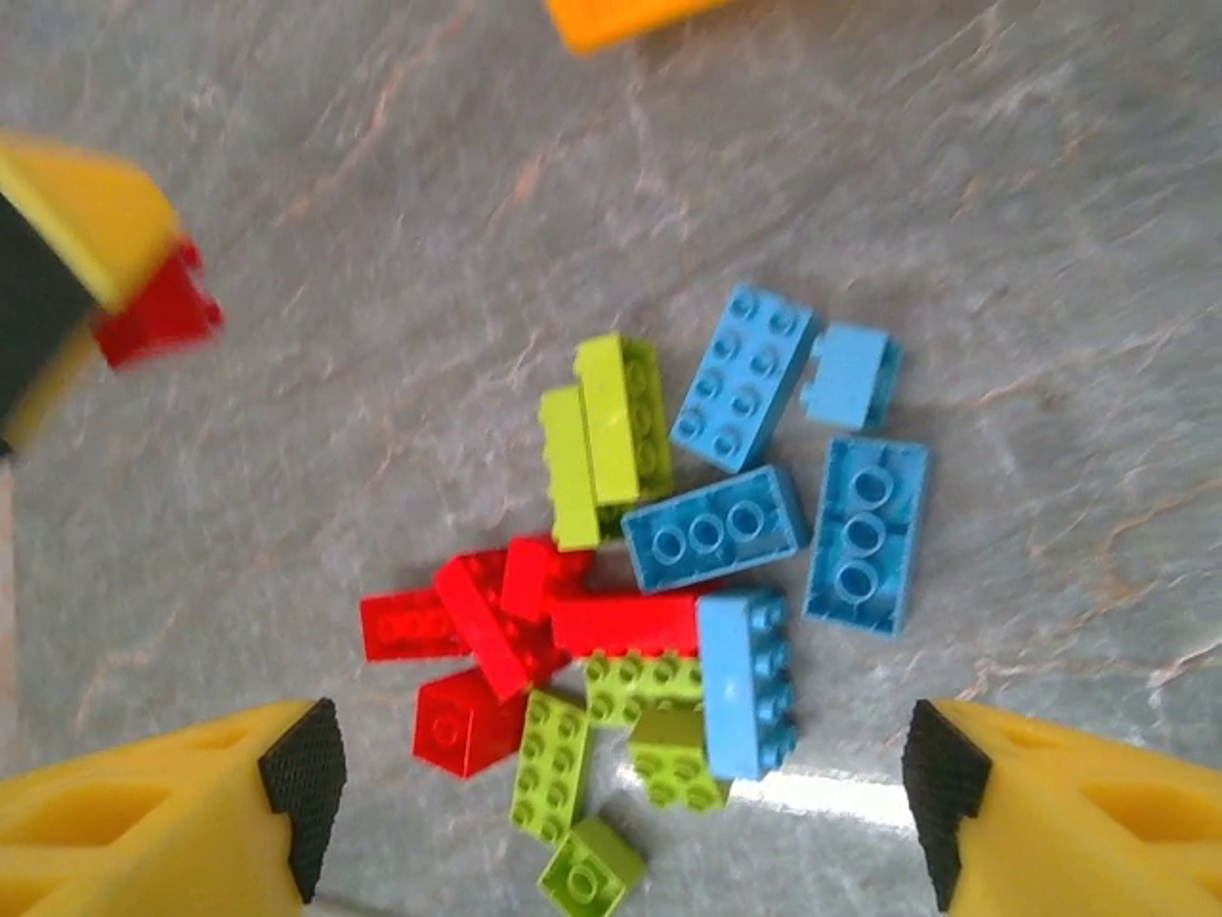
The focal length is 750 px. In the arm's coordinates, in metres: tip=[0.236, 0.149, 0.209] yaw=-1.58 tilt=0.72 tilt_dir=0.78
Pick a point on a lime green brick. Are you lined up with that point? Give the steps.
Lime green brick: at (669, 736)
Where the gripper would land, going straight down: (902, 573)
Gap right in the image ≈ -0.082 m
Gap up in the image ≈ -0.066 m
Image right, in the arm's axes = (cos(yaw), sin(yaw)) = (cos(-1.58), sin(-1.58)) = (-0.009, -1.000)
Image up, in the arm's axes = (-sin(yaw), cos(yaw)) = (1.000, -0.009)
Move = gap right × image right + gap up × image up = -0.082 × (-0.009, -1.000) + (-0.066) × (1.000, -0.009) = (-0.065, 0.083) m
Target = tip + move = (0.236, 0.149) + (-0.065, 0.083) = (0.171, 0.232) m
Length of the move = √((-0.065)² + 0.083²) = 0.105 m
Lined up (within 0.02 m)? 0.105 ≥ 0.02, so no
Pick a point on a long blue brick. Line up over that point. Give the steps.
Long blue brick: at (871, 497)
Where the gripper would land, going straight down: (902, 573)
Gap right in the image ≈ -0.011 m
Gap up in the image ≈ 0.024 m
Image right, in the arm's axes = (cos(yaw), sin(yaw)) = (cos(-1.58), sin(-1.58)) = (-0.009, -1.000)
Image up, in the arm's axes = (-sin(yaw), cos(yaw)) = (1.000, -0.009)
Move = gap right × image right + gap up × image up = -0.011 × (-0.009, -1.000) + 0.024 × (1.000, -0.009) = (0.024, 0.011) m
Target = tip + move = (0.236, 0.149) + (0.024, 0.011) = (0.260, 0.160) m
Length of the move = √(0.024² + 0.011²) = 0.026 m
Lined up before the move (within 0.02 m)? 0.026 ≥ 0.02, so no
